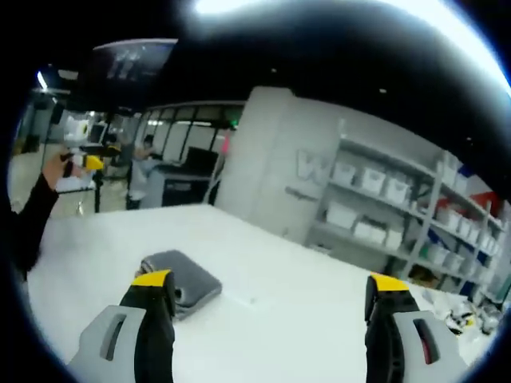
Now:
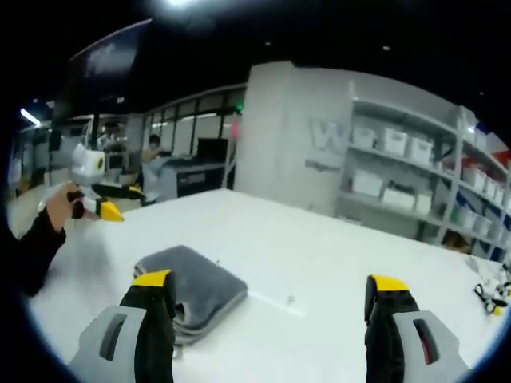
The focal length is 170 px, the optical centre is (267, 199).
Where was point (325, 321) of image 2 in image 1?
[276, 319]
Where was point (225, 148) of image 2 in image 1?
[214, 162]
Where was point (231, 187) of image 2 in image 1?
[213, 202]
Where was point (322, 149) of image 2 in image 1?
[304, 179]
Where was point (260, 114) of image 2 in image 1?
[252, 136]
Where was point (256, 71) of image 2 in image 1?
[257, 93]
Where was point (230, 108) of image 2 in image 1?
[225, 122]
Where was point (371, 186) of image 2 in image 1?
[345, 218]
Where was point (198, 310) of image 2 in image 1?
[191, 293]
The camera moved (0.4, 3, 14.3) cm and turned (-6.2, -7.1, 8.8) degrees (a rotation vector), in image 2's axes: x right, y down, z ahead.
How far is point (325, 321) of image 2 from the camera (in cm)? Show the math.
Same point in image 1: (276, 319)
Lens distortion: too large to triangulate
Depth ≈ 25.2 cm
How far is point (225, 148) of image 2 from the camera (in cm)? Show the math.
Same point in image 1: (214, 162)
Lens distortion: small
Corrected for the turn = (214, 162) rotated by (6.2, 7.1, -8.8) degrees = (229, 151)
Disparity in x = 229 − 225 = 4 px, too small to triangulate
Depth ≈ 319.9 cm
